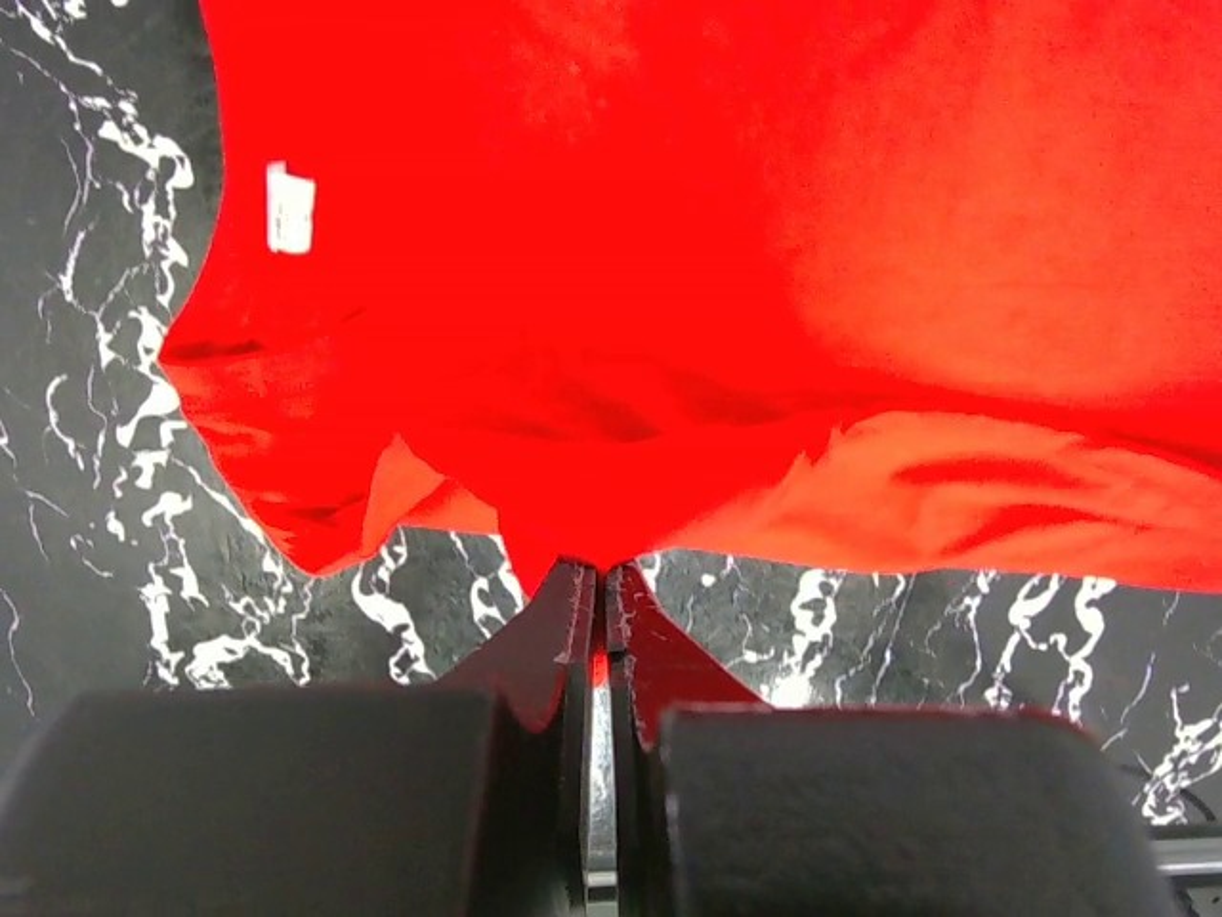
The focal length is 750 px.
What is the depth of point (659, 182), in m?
0.29
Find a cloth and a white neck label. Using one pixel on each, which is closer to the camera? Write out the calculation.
Cloth: pixel (726, 287), depth ≈ 30.7 cm
White neck label: pixel (289, 207), depth ≈ 25.2 cm
Comparison: 25.2 < 30.7
Closer: white neck label
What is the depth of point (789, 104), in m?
0.28
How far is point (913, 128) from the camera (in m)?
0.29
